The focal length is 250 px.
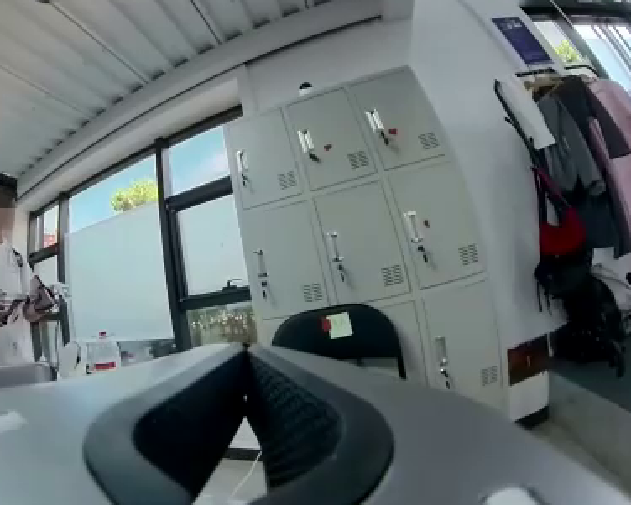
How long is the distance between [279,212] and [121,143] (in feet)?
6.34

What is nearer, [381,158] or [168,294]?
[381,158]

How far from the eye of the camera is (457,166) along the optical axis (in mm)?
903

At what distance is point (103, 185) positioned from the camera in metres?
2.00

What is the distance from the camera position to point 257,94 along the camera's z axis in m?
1.51

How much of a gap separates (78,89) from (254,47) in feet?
4.99

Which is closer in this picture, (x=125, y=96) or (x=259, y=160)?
(x=259, y=160)

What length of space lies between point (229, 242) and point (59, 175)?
2161 mm

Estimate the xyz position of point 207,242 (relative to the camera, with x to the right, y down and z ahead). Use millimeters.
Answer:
(-810, -66, 1783)

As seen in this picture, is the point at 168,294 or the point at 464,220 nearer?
the point at 464,220

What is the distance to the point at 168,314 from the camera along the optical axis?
1.78 metres

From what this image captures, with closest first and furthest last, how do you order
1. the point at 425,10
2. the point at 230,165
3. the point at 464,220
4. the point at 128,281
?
the point at 464,220, the point at 230,165, the point at 425,10, the point at 128,281

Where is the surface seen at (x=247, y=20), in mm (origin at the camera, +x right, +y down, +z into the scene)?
(-396, -1666, 1333)

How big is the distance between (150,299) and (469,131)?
256.6 centimetres

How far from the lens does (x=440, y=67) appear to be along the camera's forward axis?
135.9cm

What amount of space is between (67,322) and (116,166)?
1.84 m

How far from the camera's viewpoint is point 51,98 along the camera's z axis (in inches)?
43.49

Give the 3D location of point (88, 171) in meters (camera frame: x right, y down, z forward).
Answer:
(-2.354, -0.816, 1.866)

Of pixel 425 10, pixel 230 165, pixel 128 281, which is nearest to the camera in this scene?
pixel 230 165

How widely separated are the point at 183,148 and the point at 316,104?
1.52 m

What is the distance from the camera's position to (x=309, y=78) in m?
1.47

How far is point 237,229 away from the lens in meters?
1.76

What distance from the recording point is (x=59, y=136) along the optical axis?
1.52 meters
